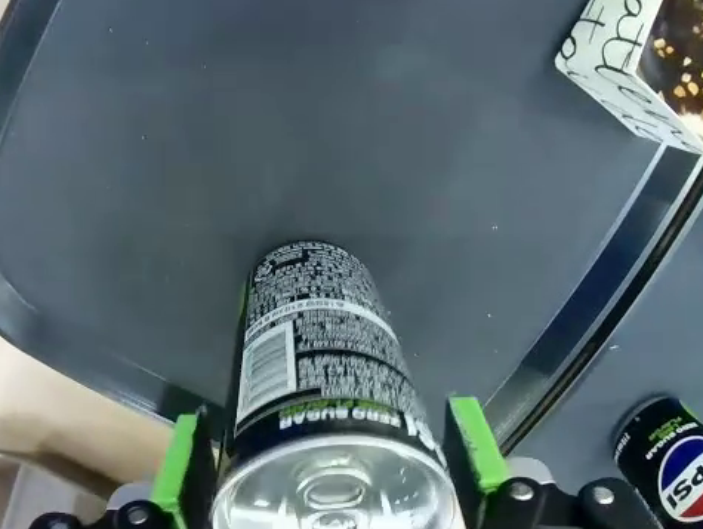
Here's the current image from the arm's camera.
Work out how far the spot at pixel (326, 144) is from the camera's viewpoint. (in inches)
Somewhere near 7.4 inches.
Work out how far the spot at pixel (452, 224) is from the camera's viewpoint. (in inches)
Somewhere near 8.1 inches.
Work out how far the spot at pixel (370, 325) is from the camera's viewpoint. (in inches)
Somewhere near 5.7 inches.
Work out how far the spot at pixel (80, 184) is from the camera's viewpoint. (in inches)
Somewhere near 7.2 inches.
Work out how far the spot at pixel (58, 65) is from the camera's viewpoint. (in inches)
Somewhere near 6.5 inches.
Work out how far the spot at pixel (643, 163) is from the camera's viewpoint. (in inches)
Somewhere near 8.1 inches.
